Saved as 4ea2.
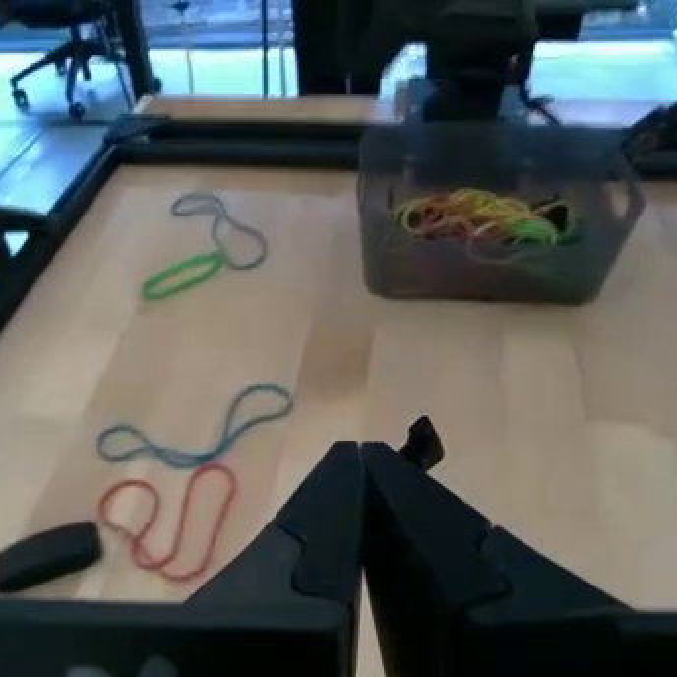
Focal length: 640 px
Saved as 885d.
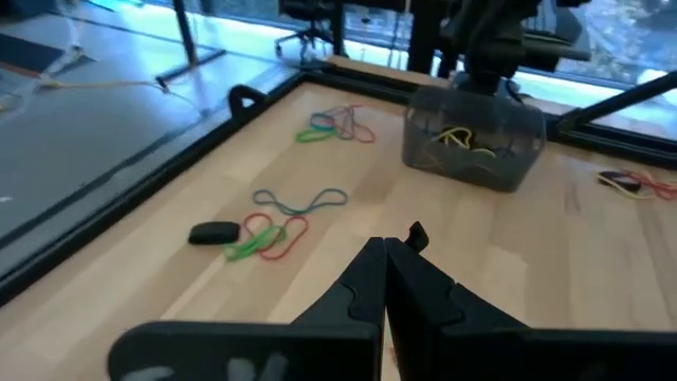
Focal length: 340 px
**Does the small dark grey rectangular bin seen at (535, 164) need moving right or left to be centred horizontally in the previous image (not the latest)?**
left

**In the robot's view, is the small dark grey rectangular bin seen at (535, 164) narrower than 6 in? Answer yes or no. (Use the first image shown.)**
no

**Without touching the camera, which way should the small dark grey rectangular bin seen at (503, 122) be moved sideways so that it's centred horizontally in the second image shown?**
left

